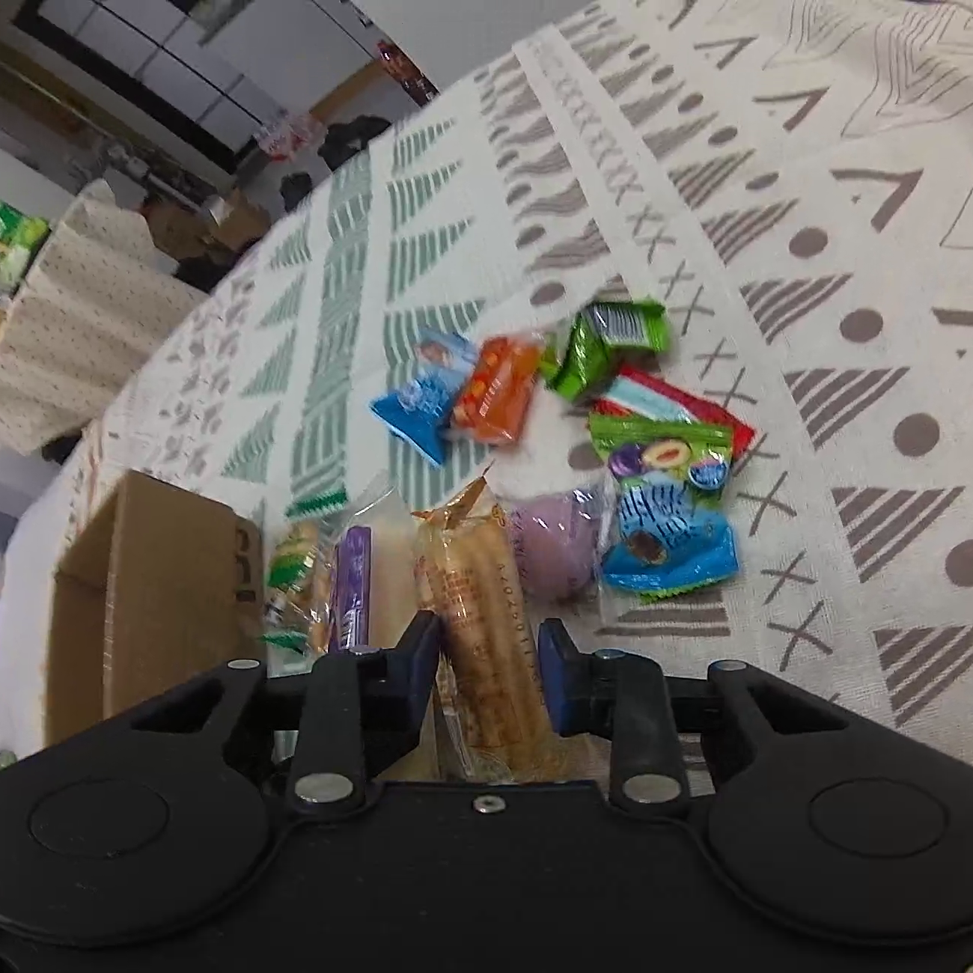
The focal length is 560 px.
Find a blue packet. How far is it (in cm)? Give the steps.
Position in the image: (418, 410)
Opposite edges: (402, 439), (470, 342)
Apparent span = √((470 - 402)² + (439 - 342)²) = 118 px
Actual span ≈ 5.6 cm
Distance = focal length · actual span / apparent span = 560 · 5.6 / 118 = 26.6 cm
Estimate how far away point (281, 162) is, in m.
2.158
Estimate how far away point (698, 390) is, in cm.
19.9
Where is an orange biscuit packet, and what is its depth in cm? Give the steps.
Position in the image: (492, 403)
Opposite edges: (481, 441), (510, 338)
Apparent span = √((510 - 481)² + (441 - 338)²) = 107 px
Actual span ≈ 4.8 cm
Distance = focal length · actual span / apparent span = 560 · 4.8 / 107 = 25.1 cm
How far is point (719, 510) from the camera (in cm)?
17.8
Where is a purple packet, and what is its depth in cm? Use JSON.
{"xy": [355, 552], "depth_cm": 19.6}
